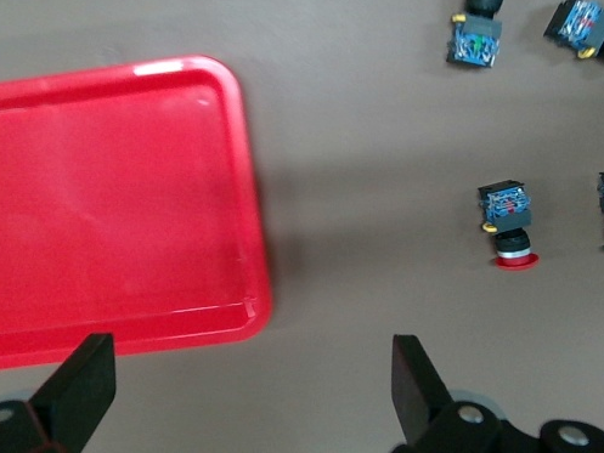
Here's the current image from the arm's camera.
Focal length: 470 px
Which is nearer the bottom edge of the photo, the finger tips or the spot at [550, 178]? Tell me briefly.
The finger tips are nearer the bottom of the photo than the spot at [550, 178].
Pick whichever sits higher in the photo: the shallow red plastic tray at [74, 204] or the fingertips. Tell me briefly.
In the photo, the shallow red plastic tray at [74, 204] appears higher than the fingertips.
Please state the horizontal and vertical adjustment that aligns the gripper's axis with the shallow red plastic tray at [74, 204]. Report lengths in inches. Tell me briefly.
Slide 7.5 inches left and 0.0 inches up.
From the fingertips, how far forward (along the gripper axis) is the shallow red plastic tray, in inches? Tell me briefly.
About 11.2 inches along the axis.
